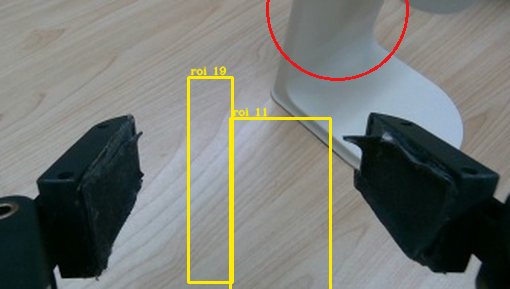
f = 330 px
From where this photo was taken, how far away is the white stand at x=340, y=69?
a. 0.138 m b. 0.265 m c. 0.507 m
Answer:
b
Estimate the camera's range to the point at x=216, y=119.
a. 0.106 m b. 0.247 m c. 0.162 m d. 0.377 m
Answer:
b
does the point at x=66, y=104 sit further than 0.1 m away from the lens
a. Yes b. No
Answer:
a
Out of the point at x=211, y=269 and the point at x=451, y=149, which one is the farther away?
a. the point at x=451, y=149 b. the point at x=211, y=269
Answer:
b
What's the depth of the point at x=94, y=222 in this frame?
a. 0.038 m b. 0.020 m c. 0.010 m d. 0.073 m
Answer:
d
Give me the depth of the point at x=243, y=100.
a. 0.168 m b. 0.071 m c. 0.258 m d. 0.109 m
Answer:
c
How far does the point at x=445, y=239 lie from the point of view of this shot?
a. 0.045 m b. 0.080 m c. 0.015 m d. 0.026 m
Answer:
b
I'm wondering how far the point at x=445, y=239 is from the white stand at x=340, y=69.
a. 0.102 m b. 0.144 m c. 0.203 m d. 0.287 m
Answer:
c
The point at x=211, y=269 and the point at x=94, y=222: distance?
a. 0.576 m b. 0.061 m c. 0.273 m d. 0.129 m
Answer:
d
